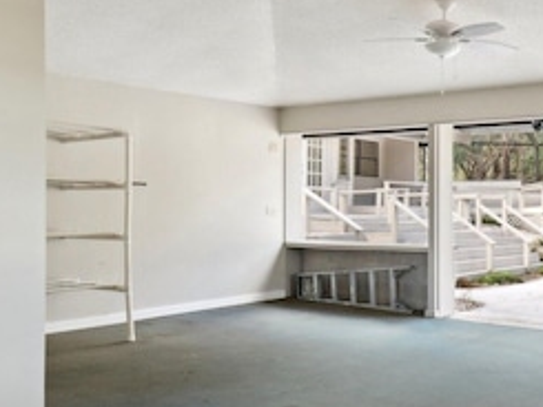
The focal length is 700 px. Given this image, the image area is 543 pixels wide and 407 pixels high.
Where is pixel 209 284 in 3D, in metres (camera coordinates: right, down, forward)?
(-0.65, 0.91, 8.14)

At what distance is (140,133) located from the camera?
759cm

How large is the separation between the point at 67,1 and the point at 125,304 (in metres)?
2.85

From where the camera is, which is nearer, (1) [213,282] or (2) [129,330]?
(2) [129,330]

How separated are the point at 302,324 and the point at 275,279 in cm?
193

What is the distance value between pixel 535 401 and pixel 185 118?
5.08 m

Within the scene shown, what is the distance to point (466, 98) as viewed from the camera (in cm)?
709

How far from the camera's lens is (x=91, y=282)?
7.20 m

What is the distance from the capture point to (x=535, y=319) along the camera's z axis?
22.4 ft

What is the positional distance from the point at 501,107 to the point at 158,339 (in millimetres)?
3940

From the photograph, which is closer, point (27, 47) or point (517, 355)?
point (27, 47)

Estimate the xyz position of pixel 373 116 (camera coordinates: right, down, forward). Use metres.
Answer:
(1.18, -1.00, 7.91)

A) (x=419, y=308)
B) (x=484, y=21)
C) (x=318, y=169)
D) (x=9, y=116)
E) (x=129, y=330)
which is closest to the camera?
(x=9, y=116)

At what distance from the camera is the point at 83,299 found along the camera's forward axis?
7147 mm

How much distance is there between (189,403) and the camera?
14.4 feet

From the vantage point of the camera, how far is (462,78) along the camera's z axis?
6604 mm

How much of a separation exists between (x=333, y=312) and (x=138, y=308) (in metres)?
2.02

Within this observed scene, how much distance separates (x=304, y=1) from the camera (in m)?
5.49

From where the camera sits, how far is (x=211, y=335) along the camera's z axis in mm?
6512

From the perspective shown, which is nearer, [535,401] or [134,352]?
[535,401]

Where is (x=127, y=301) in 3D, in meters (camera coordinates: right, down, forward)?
(-1.21, 0.87, 6.47)

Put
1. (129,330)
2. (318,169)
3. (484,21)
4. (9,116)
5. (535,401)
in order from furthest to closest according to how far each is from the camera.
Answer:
(318,169) > (129,330) > (484,21) > (535,401) > (9,116)

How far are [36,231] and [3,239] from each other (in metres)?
0.14
